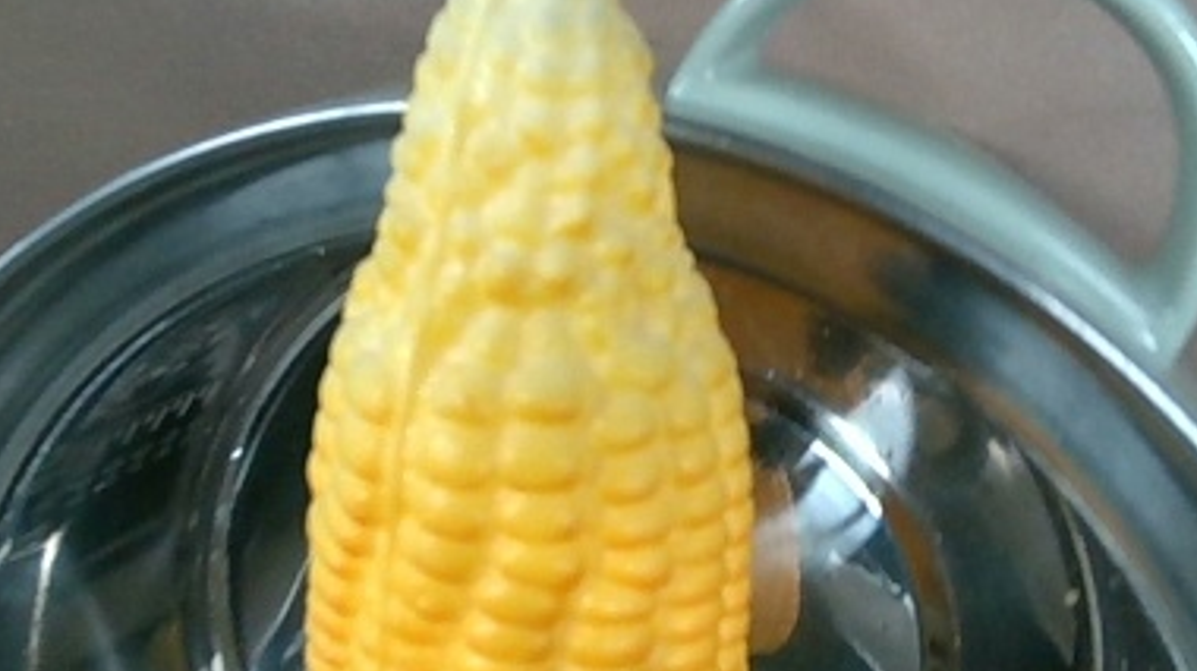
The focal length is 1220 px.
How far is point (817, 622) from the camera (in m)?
0.267
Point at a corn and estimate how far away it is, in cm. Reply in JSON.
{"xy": [530, 452], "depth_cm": 9.8}
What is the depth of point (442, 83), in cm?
10.5
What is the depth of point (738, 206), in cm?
15.2
